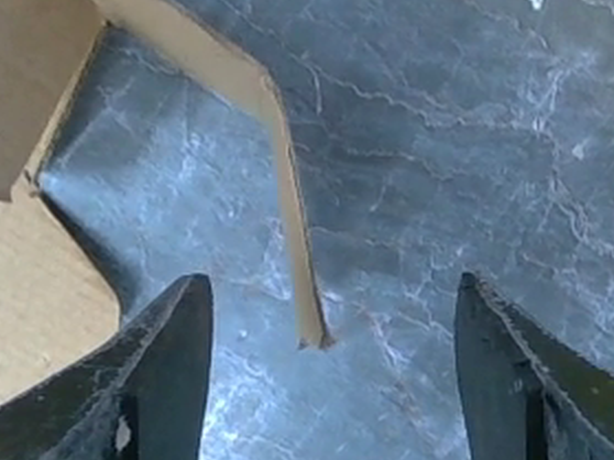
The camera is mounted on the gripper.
Question: At what distance from the camera does the point at x=326, y=254 appear?
[1] 24.7 cm [2] 36.9 cm
Answer: 1

Question: Checking: how far is the point at x=322, y=172 from my camera right now?
[1] 47.6 cm [2] 24.3 cm [3] 93.2 cm
Answer: 2

Question: The point at x=225, y=414 from the point at x=322, y=172, distance?
[1] 7.7 cm [2] 15.6 cm
Answer: 1

Question: The point at x=562, y=42: less than 34 cm from camera?
[1] No [2] Yes
Answer: 2

Question: The point at x=293, y=141 is how far from the camera?
[1] 52.3 cm [2] 24.2 cm [3] 11.2 cm
Answer: 2

Question: Depth of the point at x=538, y=71 from the viewer?
[1] 23.7 cm [2] 47.1 cm
Answer: 1

Question: What's the camera depth reading for the point at x=472, y=252?
[1] 13.3 cm [2] 24.6 cm
Answer: 2

Question: depth of the point at x=225, y=414
[1] 5.5 cm [2] 25.6 cm [3] 2.5 cm [4] 11.9 cm
Answer: 2

